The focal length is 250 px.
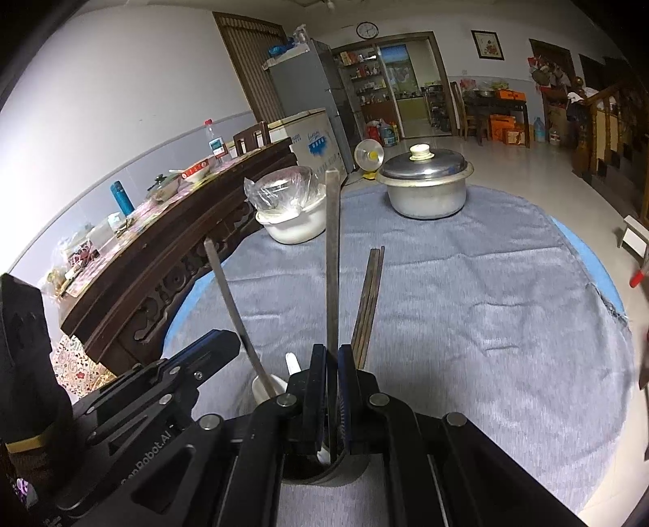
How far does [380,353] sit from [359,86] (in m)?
4.79

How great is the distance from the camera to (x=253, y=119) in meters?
2.04

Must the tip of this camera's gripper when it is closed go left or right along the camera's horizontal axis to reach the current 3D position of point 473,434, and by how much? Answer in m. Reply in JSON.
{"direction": "right", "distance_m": 0.043}

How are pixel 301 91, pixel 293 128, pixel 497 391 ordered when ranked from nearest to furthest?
1. pixel 497 391
2. pixel 293 128
3. pixel 301 91

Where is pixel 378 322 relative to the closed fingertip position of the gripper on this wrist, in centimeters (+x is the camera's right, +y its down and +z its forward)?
(6.6, 1.3, 19.9)

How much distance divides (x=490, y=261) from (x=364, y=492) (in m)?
0.37

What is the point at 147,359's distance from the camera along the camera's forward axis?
1.393 feet

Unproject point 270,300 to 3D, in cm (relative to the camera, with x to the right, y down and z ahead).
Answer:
(-10.3, 2.7, 43.3)

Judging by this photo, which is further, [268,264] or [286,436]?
[268,264]

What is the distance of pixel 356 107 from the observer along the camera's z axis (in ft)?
9.77

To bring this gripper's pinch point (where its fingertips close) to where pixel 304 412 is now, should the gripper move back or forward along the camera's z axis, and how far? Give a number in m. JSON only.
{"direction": "back", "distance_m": 0.055}

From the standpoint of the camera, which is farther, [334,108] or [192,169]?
[334,108]

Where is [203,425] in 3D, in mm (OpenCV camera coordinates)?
(-39, 44, 62)

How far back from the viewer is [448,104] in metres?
3.08

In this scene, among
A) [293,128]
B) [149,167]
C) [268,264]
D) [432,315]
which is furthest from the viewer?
[293,128]

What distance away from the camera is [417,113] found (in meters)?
3.80

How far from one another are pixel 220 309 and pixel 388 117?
14.664 feet

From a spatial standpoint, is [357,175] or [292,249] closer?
[292,249]

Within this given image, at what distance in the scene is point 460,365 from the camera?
0.800 feet

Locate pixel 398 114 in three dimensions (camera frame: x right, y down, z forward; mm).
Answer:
(1236, -3033, 3509)

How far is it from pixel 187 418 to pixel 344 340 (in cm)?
25.4

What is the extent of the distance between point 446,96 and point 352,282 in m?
4.62

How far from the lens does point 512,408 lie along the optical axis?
18.2cm

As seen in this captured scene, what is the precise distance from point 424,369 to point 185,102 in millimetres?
2194

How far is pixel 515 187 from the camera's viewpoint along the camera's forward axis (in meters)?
1.63

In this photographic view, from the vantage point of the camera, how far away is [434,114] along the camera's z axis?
3666 mm

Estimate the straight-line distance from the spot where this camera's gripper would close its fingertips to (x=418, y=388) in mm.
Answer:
168
